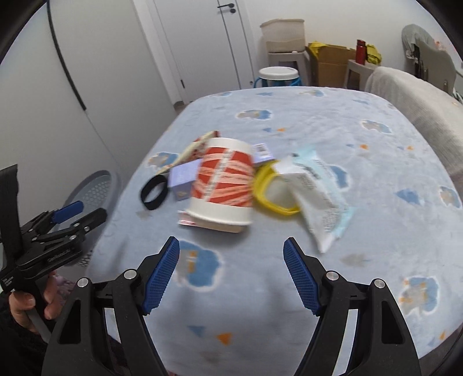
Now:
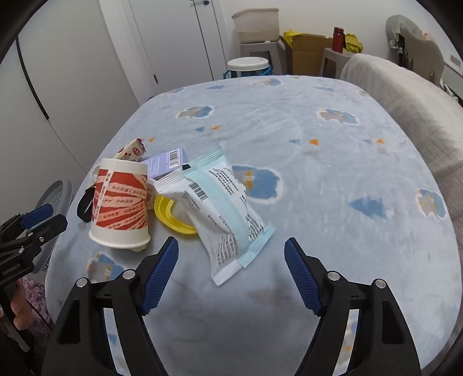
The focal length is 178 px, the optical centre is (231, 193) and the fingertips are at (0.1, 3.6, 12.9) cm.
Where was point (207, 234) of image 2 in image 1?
[311, 211]
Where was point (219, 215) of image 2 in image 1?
[328, 193]
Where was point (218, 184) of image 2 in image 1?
[321, 170]
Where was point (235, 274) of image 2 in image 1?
[332, 244]
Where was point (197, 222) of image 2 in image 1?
[303, 201]
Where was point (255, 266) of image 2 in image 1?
[345, 238]
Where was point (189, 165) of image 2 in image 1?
[295, 153]
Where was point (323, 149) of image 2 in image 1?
[372, 153]
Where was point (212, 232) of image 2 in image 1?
[316, 208]
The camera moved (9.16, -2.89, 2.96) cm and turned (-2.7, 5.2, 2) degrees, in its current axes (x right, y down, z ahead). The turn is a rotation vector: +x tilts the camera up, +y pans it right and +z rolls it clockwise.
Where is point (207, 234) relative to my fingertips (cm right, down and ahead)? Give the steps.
Match in image 1: (311, 211)
Lens distortion: too large to triangulate
Depth ≈ 15.4 cm
Right of the camera = (x − centre x) × depth / focal length = (207 − 231) × 15.4 / 178 = -2.1 cm
Down from the camera = (y − centre y) × depth / focal length = (234 − 193) × 15.4 / 178 = 3.5 cm
Offset = (right, down, depth) − fingertips = (-2.1, 3.5, 15.4) − (0.1, 3.6, 12.9) = (-2.2, -0.1, 2.5) cm
Would the fingertips close on that exact spot? no
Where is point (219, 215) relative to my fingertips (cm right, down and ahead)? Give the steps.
Match in image 1: (328, 193)
Lens distortion: too large to triangulate
Depth ≈ 13.8 cm
Right of the camera = (x − centre x) × depth / focal length = (219 − 231) × 13.8 / 178 = -0.9 cm
Down from the camera = (y − centre y) × depth / focal length = (215 − 193) × 13.8 / 178 = 1.7 cm
Offset = (right, down, depth) − fingertips = (-0.9, 1.7, 13.8) − (0.1, 3.6, 12.9) = (-1.0, -1.9, 0.9) cm
Would the fingertips close on that exact spot? maybe
